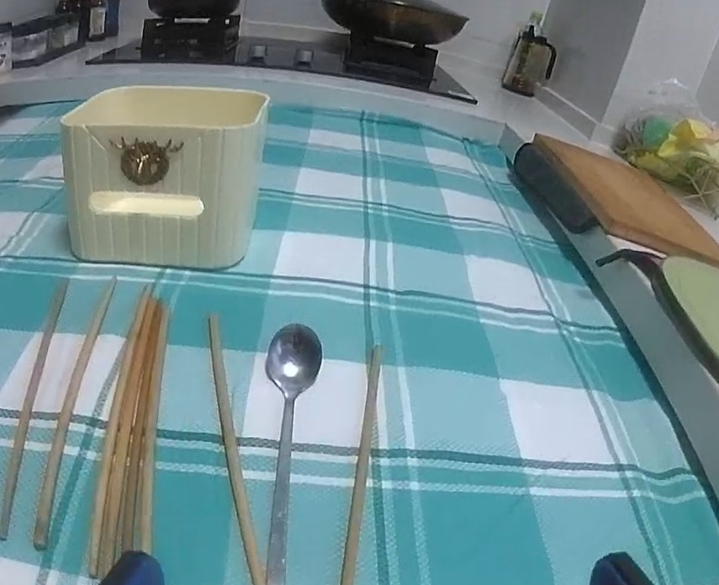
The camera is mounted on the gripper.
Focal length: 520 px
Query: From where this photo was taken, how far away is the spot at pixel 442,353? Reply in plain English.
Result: It's about 38.3 cm away.
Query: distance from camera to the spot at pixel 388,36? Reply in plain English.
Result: It's 96.5 cm away.
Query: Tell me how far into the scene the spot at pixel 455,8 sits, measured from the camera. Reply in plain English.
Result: 123.3 cm, roughly.
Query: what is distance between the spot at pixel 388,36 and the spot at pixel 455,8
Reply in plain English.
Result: It comes to 41.5 cm.
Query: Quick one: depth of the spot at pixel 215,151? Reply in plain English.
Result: Estimated at 36.1 cm.
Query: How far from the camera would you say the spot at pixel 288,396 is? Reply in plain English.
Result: I'd say 31.7 cm.
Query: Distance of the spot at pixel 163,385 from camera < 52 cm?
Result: yes
